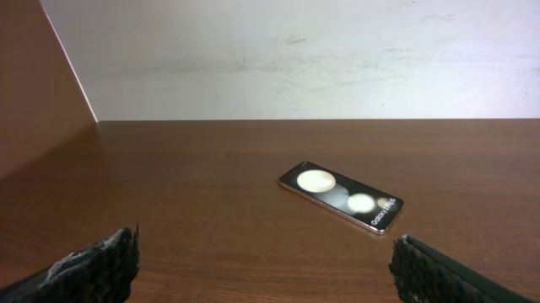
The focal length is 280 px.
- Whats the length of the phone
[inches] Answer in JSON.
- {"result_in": 6.6}
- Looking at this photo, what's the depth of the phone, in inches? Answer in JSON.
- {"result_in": 14.0}
